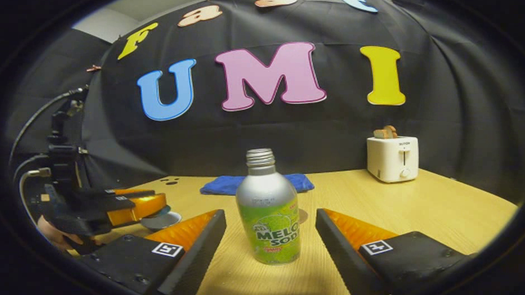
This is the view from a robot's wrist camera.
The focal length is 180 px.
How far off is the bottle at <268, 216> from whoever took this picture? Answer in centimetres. 16.6 centimetres
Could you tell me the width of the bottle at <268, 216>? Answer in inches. 2.5 inches
